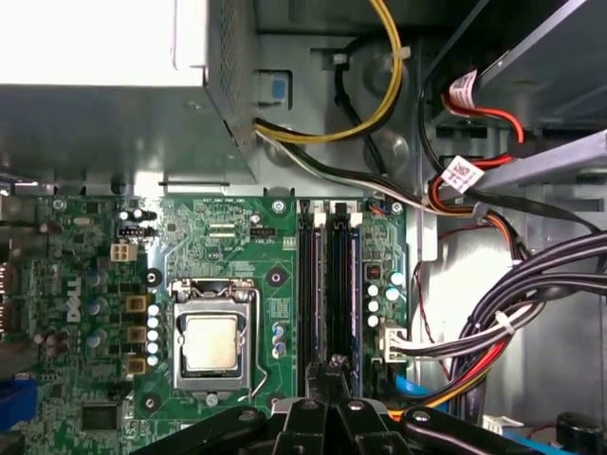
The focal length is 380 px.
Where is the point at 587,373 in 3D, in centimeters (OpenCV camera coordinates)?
(19.5, 9.6, 25.4)

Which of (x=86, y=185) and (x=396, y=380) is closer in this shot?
(x=396, y=380)

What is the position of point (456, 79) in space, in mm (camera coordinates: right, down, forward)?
(76, -75, 183)

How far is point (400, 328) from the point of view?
0.683ft

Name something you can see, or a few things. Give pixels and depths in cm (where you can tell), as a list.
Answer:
- processor socket (213,340): 22.1 cm
- cable bundles (532,295)

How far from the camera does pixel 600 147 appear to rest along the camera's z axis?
0.336 ft

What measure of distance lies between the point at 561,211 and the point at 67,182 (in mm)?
267

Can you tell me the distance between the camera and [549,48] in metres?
0.143

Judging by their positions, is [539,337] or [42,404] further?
[539,337]

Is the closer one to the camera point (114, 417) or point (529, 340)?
point (114, 417)

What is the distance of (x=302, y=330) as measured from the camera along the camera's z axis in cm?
22.5

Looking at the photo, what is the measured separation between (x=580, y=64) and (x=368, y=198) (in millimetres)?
118

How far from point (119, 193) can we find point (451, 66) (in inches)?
7.99

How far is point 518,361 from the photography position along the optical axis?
25.2 cm

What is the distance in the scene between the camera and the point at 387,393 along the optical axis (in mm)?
211

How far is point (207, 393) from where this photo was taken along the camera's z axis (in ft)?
0.729

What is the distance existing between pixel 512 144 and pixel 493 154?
0.085 meters

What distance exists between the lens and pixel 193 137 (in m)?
0.135
